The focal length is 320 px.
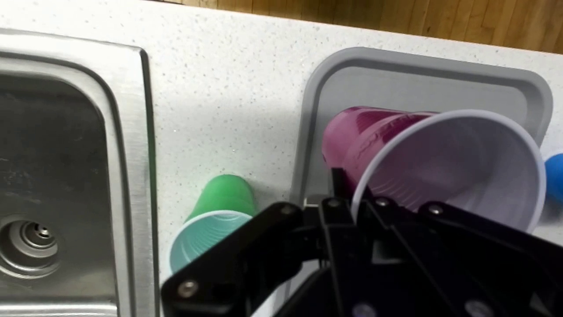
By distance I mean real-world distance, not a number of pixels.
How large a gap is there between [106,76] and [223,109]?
0.383 ft

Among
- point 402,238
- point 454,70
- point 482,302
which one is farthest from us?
point 454,70

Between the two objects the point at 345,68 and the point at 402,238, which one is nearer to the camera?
the point at 402,238

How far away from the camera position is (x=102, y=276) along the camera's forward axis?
528 mm

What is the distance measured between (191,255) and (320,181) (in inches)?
6.62

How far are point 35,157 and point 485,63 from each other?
60.4 centimetres

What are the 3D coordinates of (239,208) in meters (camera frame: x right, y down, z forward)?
(-0.038, 0.045, 0.268)

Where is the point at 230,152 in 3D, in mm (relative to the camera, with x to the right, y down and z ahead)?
(-61, -2, 363)

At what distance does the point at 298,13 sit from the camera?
3.705 feet

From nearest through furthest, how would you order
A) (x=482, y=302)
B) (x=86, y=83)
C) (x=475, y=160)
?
1. (x=482, y=302)
2. (x=475, y=160)
3. (x=86, y=83)

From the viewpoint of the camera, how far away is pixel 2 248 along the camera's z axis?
0.514 m

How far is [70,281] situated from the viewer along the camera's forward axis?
52.9cm

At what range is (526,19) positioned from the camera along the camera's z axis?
49.39 inches

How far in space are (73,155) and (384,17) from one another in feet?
3.602

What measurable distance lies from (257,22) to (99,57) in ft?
0.515

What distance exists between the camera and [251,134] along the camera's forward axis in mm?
359

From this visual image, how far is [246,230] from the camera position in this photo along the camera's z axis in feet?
0.363

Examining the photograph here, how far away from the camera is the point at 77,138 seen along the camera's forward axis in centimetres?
45.7

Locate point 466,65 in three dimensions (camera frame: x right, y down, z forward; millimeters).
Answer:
(198, -98, 351)

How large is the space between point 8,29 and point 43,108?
0.169 metres

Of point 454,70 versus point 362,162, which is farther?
point 454,70

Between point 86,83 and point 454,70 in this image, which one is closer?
point 86,83

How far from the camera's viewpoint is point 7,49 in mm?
299
